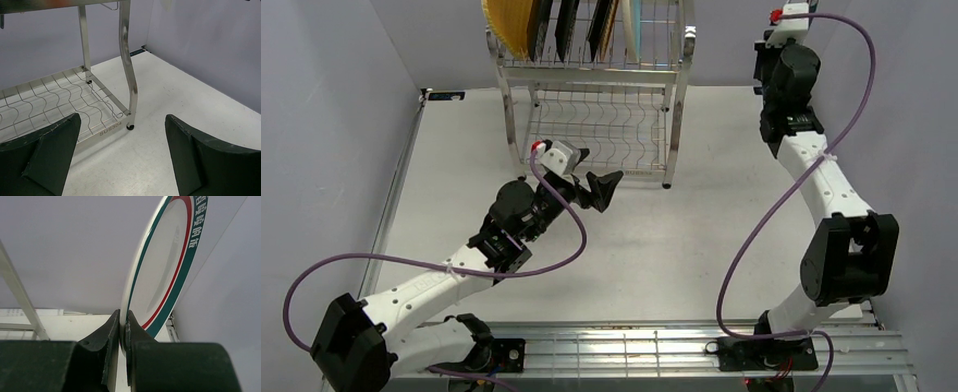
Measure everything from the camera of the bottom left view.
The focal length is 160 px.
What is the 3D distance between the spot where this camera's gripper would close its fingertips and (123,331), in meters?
0.06

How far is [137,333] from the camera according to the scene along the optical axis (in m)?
0.09

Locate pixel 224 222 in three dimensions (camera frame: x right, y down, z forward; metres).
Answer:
(0.217, -0.172, 0.367)

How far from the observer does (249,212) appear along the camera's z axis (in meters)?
0.33

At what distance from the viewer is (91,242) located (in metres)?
0.37

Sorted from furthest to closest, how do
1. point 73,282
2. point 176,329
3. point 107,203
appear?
point 176,329 > point 73,282 > point 107,203

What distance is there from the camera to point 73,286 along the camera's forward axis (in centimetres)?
46.4

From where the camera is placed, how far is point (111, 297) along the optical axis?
1.687 ft

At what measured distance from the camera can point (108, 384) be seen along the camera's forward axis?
0.07m

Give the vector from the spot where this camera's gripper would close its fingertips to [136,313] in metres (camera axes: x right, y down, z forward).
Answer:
(0.013, 0.003, 0.039)

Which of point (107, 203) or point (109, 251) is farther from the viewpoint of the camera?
point (109, 251)

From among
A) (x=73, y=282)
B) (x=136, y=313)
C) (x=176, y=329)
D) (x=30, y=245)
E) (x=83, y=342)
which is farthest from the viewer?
(x=176, y=329)

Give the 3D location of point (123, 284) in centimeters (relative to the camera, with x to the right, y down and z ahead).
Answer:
(-2.1, -3.5, 47.8)

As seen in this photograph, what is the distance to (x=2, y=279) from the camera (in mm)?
419

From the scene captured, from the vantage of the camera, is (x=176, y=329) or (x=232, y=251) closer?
(x=232, y=251)

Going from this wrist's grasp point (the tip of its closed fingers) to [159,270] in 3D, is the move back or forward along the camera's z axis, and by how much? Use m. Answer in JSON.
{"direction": "forward", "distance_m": 0.044}

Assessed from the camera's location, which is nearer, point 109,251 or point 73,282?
point 109,251

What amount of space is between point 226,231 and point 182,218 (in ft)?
0.92

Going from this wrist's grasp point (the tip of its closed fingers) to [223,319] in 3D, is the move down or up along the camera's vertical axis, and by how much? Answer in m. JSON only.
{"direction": "down", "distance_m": 0.040}

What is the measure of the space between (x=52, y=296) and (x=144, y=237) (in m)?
0.45

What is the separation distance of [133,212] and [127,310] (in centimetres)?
28.0

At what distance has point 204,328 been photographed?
1.469ft

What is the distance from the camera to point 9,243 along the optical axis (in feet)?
1.15

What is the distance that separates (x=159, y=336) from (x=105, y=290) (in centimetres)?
23.6

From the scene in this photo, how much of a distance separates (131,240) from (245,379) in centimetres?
38.4

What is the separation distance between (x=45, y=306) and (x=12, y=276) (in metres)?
0.28

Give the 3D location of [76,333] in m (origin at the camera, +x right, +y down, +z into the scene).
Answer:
(-0.166, 0.115, 0.491)
